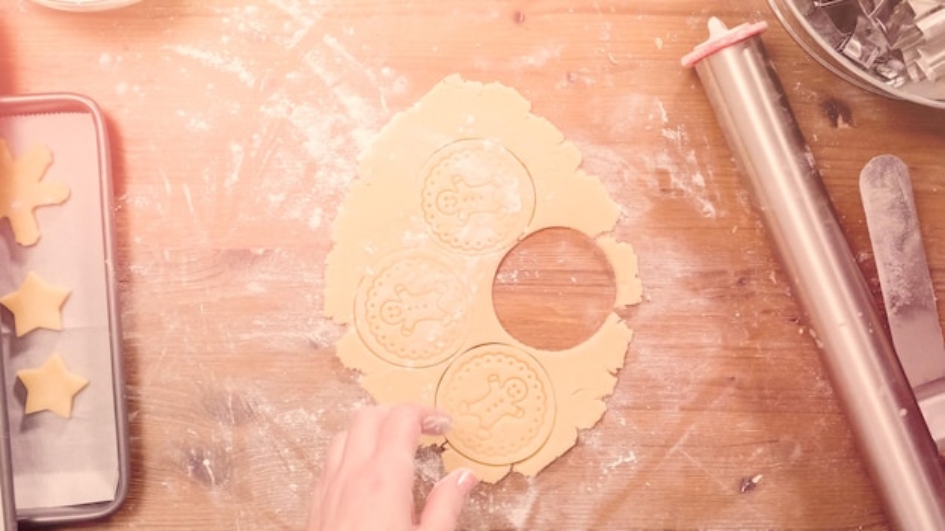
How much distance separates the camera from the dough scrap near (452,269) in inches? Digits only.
31.4
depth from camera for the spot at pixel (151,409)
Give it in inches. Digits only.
31.3
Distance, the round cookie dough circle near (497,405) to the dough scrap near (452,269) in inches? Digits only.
3.4
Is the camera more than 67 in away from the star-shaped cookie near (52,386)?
No.
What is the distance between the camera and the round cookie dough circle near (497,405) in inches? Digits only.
31.0
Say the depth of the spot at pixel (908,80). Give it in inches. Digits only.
30.4
